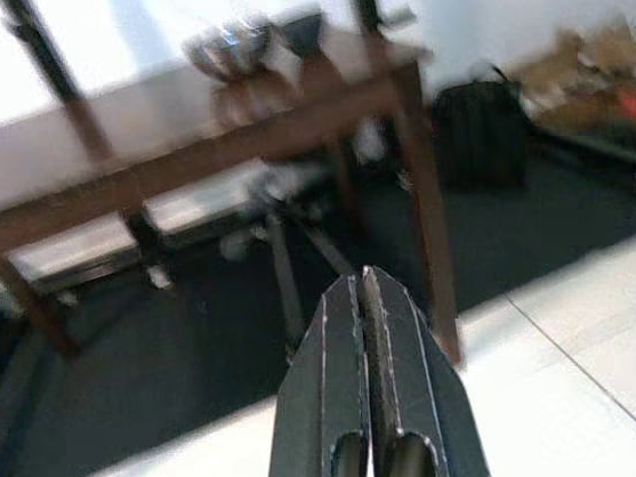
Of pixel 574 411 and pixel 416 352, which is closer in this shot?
pixel 416 352

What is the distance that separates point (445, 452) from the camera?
0.064 meters

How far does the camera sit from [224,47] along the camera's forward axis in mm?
757

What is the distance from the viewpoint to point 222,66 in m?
0.772

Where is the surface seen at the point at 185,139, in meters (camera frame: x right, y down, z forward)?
(-0.169, -0.127, 0.593)

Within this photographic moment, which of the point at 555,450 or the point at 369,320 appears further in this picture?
the point at 555,450

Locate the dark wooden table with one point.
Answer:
(186, 113)

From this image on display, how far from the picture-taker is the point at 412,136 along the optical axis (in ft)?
2.240

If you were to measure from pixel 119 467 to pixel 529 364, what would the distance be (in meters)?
0.881

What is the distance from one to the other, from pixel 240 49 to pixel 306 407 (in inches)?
30.66

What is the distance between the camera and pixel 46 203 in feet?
1.912

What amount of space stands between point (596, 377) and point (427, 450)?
971mm

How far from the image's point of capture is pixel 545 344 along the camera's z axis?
954 millimetres

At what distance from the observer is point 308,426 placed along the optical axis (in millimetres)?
69

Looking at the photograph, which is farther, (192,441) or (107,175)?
(192,441)

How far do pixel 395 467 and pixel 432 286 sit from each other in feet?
2.660

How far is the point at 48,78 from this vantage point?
1.189m

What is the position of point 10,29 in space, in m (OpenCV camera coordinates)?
(-0.758, -0.518, 1.138)
